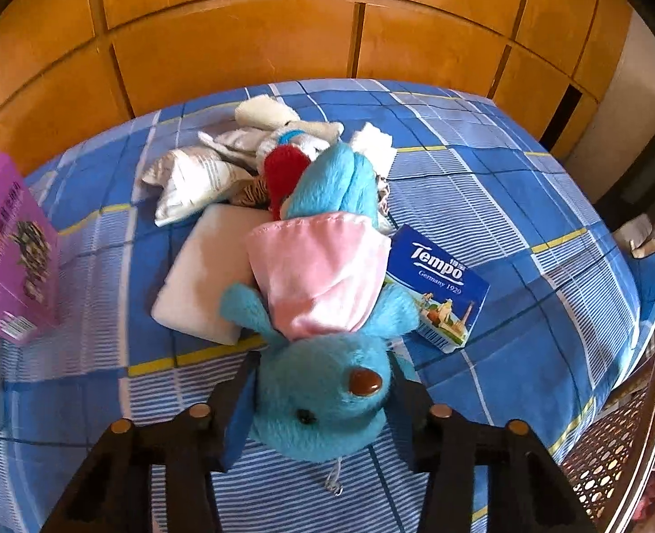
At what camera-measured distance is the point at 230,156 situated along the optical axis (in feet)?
0.674

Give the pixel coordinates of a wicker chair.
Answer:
[630,419]

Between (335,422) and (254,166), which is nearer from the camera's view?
(335,422)

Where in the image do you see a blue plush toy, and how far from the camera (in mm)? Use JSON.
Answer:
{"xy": [325, 329], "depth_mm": 108}

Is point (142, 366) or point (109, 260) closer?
point (142, 366)

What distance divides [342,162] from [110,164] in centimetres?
29.2

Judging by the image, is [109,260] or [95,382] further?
[109,260]

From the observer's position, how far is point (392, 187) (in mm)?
237

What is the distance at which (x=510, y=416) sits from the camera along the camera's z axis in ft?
0.431

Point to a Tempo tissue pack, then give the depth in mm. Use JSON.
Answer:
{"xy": [441, 284], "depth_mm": 153}

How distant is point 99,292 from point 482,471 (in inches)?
11.45

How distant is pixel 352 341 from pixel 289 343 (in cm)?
2.8

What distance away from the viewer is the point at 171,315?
0.144 meters

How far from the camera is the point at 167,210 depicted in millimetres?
170

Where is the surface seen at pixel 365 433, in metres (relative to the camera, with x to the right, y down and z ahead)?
(0.015, 0.065, 0.093)

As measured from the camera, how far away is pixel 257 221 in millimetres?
186

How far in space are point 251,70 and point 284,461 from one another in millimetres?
480

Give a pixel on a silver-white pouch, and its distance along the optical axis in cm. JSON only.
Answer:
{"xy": [189, 180], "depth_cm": 17.6}

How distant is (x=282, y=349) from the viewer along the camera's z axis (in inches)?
4.09

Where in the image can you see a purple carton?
(6,248)

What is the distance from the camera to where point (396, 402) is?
0.084 m

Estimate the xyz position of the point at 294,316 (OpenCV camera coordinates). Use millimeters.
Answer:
(-13, 20, 109)

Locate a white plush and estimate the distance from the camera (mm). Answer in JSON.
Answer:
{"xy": [279, 121], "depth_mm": 229}
